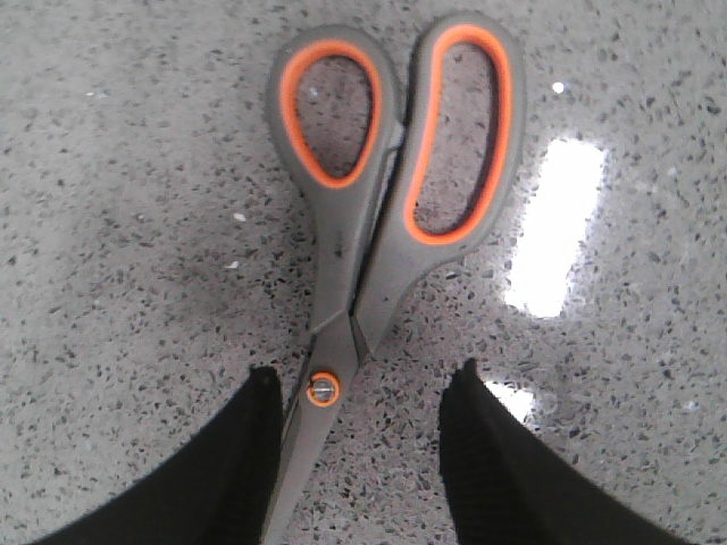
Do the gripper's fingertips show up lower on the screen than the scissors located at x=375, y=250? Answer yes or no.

Yes

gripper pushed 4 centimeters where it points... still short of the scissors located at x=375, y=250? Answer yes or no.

Yes

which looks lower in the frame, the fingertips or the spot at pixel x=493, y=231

The fingertips

